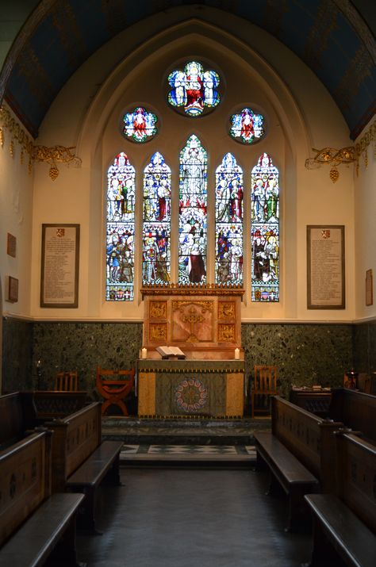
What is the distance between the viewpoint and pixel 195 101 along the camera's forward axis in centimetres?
1577

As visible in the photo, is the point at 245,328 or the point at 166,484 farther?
the point at 245,328

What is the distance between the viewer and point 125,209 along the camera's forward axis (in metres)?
15.5

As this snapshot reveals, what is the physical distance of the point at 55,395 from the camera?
9.57m

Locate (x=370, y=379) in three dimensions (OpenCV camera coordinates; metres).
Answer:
(3.15, 1.65, 12.58)

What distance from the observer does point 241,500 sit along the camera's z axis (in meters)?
7.32

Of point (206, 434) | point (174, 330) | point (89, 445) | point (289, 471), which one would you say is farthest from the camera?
point (174, 330)

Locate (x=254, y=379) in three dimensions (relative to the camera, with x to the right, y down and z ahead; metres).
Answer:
(1.30, 1.89, 14.34)

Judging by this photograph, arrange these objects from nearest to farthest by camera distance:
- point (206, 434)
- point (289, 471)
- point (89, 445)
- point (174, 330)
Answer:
1. point (289, 471)
2. point (89, 445)
3. point (206, 434)
4. point (174, 330)

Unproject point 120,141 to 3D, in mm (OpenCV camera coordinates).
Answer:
(-1437, -3044, 15641)

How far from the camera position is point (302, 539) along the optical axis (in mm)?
5820

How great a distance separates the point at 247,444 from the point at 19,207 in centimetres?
625

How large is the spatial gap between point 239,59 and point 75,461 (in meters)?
10.8

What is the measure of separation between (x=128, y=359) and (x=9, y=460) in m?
10.3

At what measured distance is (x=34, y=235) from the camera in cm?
1484

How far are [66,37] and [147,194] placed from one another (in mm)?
3566

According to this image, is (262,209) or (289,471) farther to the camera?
(262,209)

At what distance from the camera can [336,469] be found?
534cm

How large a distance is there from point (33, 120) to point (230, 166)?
4198 millimetres

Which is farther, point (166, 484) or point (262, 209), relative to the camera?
point (262, 209)

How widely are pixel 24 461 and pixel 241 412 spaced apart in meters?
8.20

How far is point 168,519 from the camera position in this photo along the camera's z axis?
253 inches

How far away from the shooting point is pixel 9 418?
8.23m
